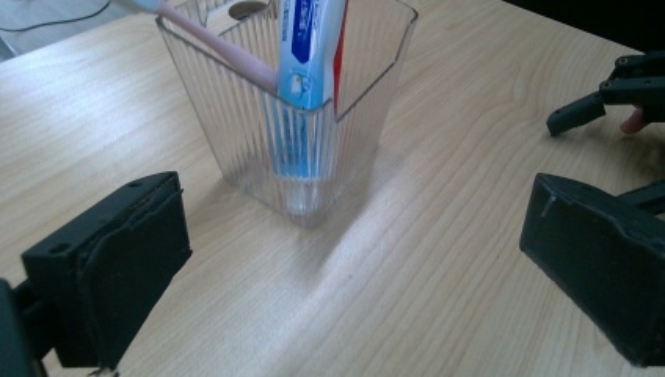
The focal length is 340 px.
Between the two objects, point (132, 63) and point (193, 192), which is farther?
point (132, 63)

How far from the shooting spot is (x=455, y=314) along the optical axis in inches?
7.78

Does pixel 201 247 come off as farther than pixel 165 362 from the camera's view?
Yes

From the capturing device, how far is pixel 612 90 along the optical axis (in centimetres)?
25.6

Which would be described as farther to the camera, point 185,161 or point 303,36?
point 185,161

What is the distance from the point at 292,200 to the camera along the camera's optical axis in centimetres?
20.6

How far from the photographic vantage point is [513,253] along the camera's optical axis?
8.79 inches

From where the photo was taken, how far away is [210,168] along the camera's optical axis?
0.25 meters

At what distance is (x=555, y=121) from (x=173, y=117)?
31.5cm

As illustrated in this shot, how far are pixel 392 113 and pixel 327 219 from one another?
122 millimetres

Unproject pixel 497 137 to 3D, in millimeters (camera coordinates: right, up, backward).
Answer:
(140, 43, -287)

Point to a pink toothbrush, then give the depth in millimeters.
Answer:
(223, 49), 181 millimeters

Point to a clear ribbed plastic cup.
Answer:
[292,118]

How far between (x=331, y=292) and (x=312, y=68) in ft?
0.42

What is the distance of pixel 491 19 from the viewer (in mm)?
405

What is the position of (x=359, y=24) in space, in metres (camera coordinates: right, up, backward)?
(0.017, 0.105, -0.216)

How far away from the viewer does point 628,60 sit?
258mm

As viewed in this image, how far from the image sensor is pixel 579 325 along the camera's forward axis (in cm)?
19.8

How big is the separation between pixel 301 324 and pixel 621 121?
13.15 inches
